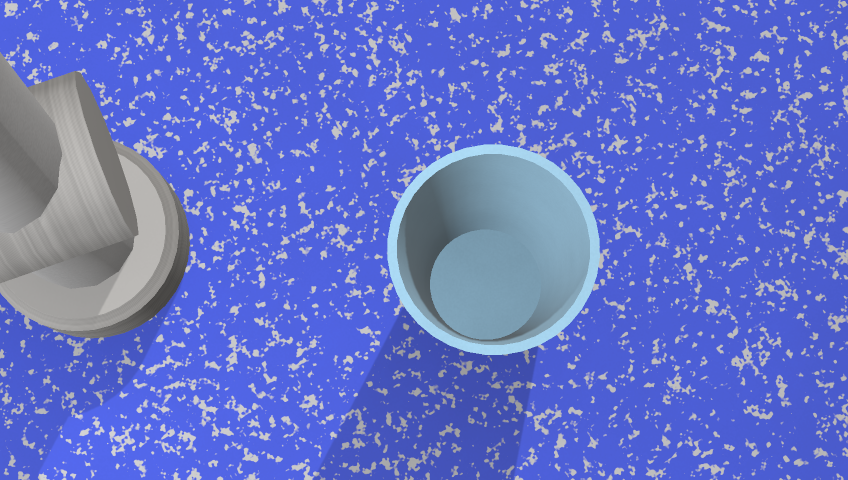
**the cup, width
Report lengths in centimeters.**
6.6 cm

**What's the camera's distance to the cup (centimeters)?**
62.8 cm

